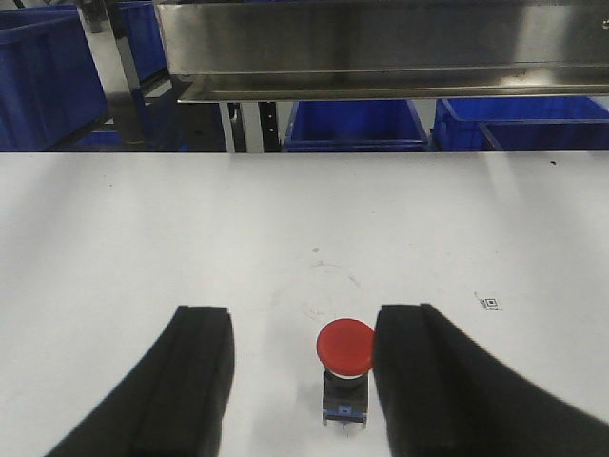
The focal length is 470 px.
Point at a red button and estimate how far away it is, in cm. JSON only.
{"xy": [345, 340], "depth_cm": 28.7}
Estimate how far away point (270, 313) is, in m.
0.40
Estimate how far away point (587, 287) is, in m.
0.41
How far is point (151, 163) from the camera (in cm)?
55.9
